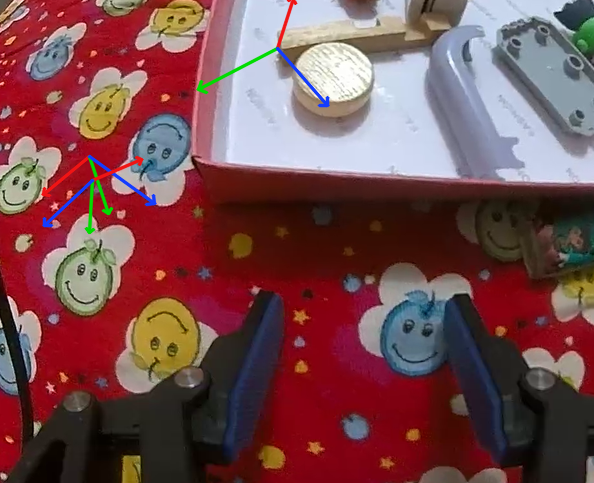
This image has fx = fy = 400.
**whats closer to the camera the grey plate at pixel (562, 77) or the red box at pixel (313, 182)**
red box

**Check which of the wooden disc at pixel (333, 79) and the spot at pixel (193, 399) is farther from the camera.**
wooden disc at pixel (333, 79)

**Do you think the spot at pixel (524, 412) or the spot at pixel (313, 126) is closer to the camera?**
spot at pixel (524, 412)

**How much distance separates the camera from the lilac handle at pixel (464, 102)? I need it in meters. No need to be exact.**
0.13

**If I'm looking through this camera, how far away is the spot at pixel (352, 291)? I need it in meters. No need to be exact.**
0.13

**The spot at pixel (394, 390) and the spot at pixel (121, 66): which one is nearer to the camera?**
spot at pixel (394, 390)

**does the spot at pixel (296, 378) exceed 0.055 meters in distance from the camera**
Yes.

